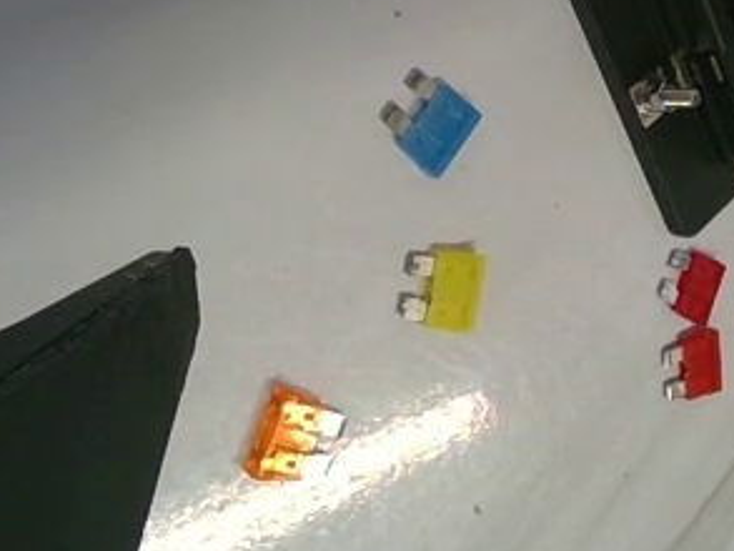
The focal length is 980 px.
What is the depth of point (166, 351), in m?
0.139
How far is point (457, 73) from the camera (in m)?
0.229
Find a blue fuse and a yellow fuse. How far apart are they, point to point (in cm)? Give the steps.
Blue fuse: at (434, 128), depth: about 22.5 cm
Yellow fuse: at (452, 271), depth: about 22.9 cm
Offset across the image: about 3.3 cm
Depth offset = 22.9 - 22.5 = 0.4 cm
Total distance = sqrt(offset across the image^2 + depth offset^2) = sqrt(3.3^2 + 0.4^2) = 3.3 cm
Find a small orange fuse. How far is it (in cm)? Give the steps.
Pixel: (296, 434)
Edges: (282, 479), (311, 397)
Span in pixels = sqrt((311 - 282)^2 + (479 - 397)^2) = 87 px
Physical span: about 1.8 cm
Depth = focal length * physical span / span in pixels = 980 * 1.8 / 87 = 20.3 cm
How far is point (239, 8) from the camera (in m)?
0.198
